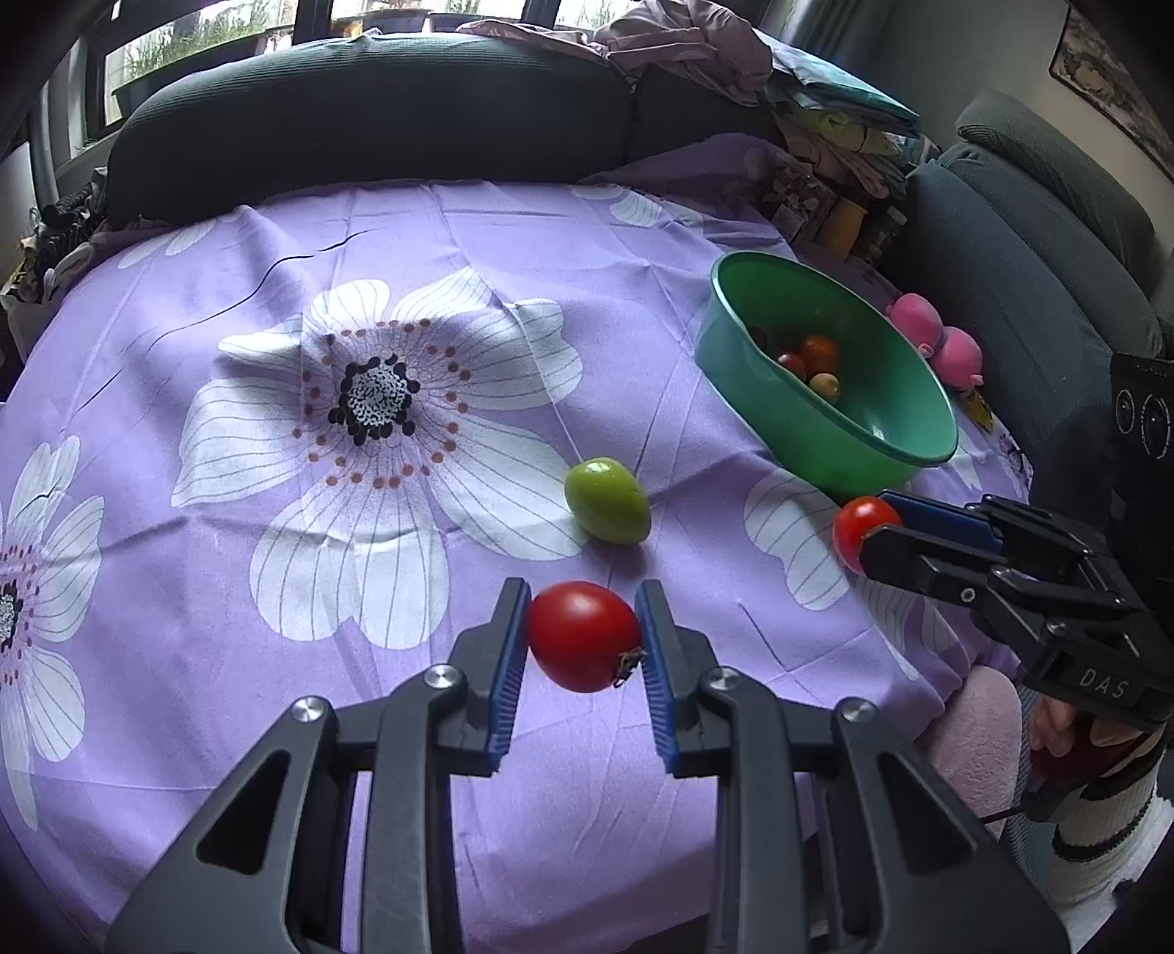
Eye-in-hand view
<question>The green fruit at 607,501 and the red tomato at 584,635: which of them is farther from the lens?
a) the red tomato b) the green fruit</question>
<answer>b</answer>
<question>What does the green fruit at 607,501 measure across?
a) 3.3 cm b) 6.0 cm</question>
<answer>a</answer>
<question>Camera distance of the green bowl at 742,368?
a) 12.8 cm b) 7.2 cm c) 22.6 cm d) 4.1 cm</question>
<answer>c</answer>
